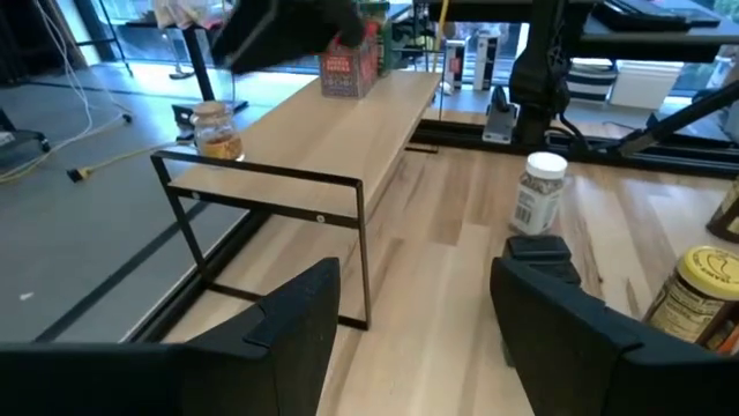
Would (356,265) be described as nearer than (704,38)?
Yes

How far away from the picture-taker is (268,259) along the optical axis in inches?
19.04

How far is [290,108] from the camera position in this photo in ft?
1.65

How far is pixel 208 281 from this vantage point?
1.453 ft

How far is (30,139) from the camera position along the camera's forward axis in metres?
2.50

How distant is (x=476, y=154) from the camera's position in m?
0.69

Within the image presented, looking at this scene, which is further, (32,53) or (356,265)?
(32,53)

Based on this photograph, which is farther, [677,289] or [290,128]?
[290,128]

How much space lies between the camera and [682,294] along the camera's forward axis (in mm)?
310

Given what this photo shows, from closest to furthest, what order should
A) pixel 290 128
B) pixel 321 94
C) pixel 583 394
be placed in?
pixel 583 394 → pixel 290 128 → pixel 321 94

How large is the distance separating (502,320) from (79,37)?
4875 millimetres

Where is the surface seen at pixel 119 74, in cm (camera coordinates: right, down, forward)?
(-259.8, -140.2, 379.5)

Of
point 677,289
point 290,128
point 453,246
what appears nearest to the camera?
point 677,289

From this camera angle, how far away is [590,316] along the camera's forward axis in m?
0.07

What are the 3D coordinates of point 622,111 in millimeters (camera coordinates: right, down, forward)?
(1839, -732, 2719)

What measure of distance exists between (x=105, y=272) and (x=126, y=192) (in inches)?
27.07

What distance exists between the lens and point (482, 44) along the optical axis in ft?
9.58

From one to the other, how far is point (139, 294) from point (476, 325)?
1.53m

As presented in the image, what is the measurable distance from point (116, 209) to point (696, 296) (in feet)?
7.70

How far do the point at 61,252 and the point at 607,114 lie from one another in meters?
3.38

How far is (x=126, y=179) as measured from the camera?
2.23 meters

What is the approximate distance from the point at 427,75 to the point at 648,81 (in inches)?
110.14

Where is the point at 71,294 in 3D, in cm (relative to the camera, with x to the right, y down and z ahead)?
(-122.4, 33.6, 149.9)
